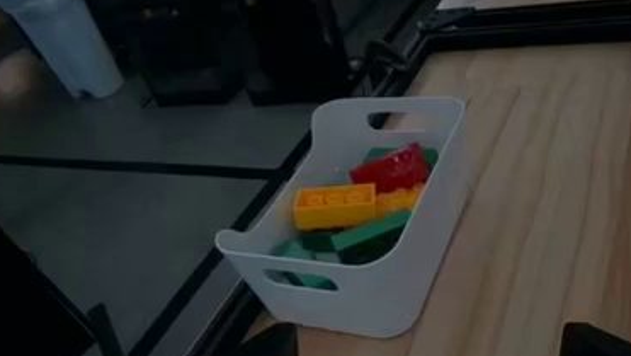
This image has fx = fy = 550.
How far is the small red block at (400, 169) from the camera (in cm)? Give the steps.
Real size ≈ 5.2 cm
Edges: (368, 183), (424, 160)
Size in the image = √((424 − 368)² + (183 − 160)²) = 61 px
Distance = focal length × real size ÷ size in the image = 550 × 5.2 ÷ 61 = 46.9 cm
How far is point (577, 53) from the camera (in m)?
0.62
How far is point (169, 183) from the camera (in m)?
2.41
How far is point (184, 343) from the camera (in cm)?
166.5
